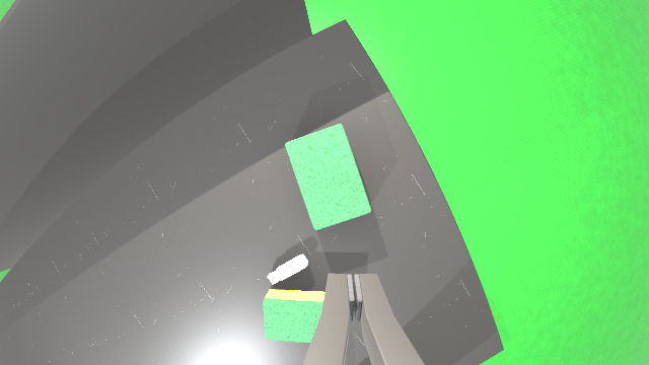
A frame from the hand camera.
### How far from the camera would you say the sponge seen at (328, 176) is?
33.1 cm

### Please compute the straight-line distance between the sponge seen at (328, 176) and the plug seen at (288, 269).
12.5 cm

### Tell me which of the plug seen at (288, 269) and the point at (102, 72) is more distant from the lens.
the point at (102, 72)

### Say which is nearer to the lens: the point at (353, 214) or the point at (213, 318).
the point at (353, 214)

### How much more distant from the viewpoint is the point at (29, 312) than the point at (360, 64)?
6.7 cm

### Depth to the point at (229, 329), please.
38.3 cm

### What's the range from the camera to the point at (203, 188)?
37.3 cm

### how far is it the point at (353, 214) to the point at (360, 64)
18.5 cm

